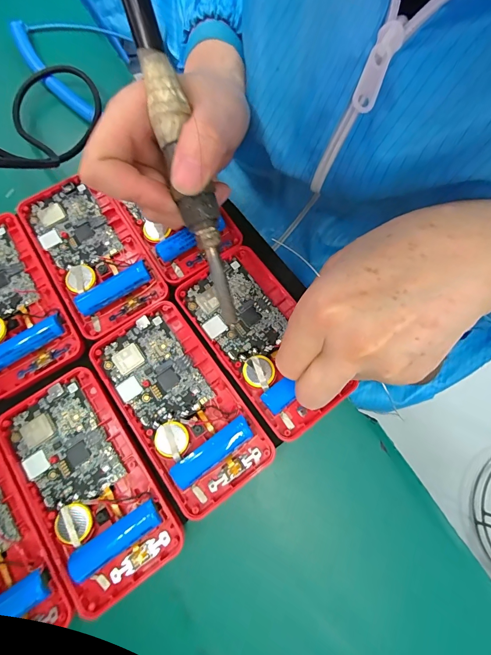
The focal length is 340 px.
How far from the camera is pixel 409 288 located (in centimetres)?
14.1

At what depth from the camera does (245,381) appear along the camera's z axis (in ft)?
0.690

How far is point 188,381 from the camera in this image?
0.212 meters

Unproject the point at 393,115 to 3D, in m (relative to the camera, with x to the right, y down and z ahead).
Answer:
(0.066, -0.095, 0.150)

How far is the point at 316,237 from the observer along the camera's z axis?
31.0 cm

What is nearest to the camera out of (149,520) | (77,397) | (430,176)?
(430,176)

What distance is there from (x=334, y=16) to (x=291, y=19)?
2.7 cm

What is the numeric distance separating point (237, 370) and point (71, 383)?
103 millimetres

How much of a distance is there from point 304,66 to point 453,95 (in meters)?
0.080

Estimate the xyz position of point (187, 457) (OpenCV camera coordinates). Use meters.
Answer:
(-0.034, 0.075, 0.198)

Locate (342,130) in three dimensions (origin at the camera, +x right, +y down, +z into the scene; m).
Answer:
(0.050, -0.101, 0.172)

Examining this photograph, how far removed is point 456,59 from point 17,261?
0.880 feet

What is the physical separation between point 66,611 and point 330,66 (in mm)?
304

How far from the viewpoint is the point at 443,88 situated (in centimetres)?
13.6

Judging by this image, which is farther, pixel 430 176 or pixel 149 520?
pixel 149 520

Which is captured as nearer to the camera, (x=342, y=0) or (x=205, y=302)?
(x=342, y=0)

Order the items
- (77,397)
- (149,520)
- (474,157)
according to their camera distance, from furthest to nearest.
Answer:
(77,397) > (149,520) > (474,157)

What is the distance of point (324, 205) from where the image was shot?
297 millimetres

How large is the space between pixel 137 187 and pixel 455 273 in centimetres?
14.7

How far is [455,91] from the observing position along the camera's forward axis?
0.440ft

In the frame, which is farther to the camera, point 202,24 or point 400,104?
point 202,24

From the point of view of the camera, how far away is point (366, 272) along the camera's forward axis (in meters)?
0.147

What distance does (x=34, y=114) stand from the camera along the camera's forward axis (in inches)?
11.44
